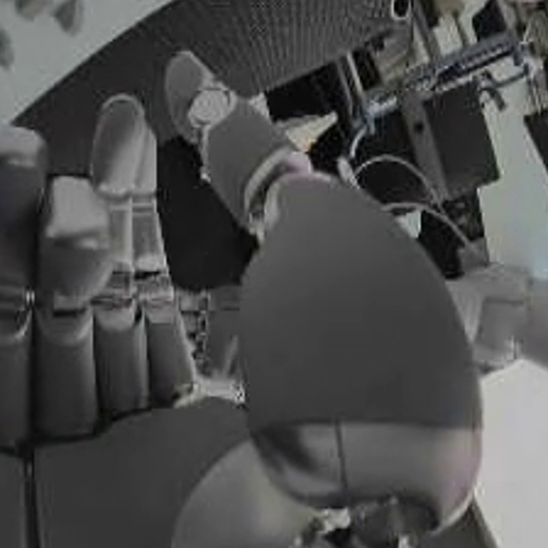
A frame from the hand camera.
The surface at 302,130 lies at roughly 1.322 meters from the camera.
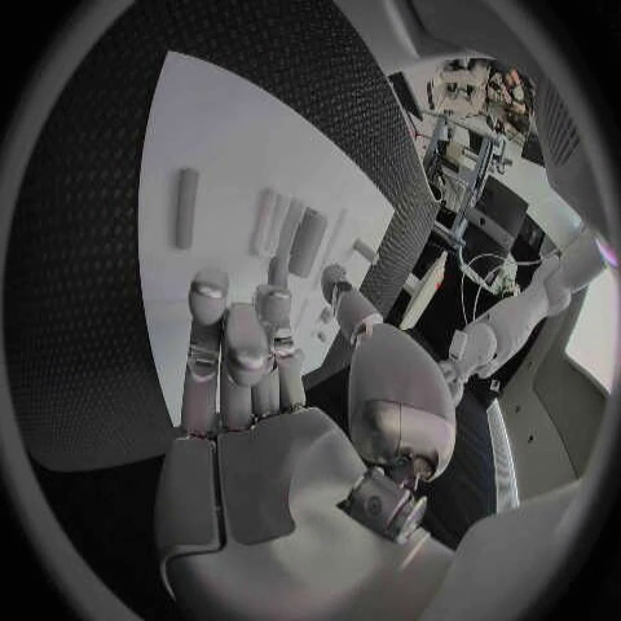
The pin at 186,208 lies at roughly 0.102 meters from the camera.
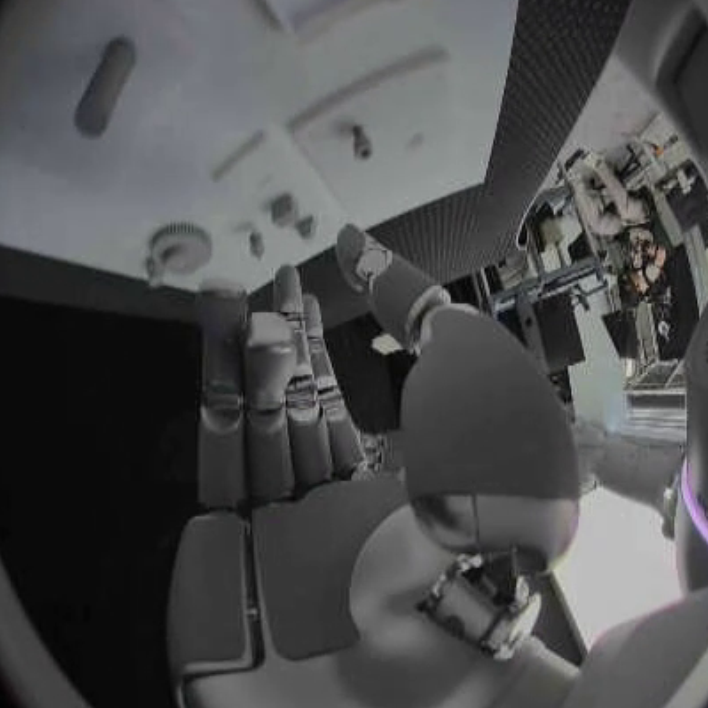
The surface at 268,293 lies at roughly 0.379 meters from the camera.
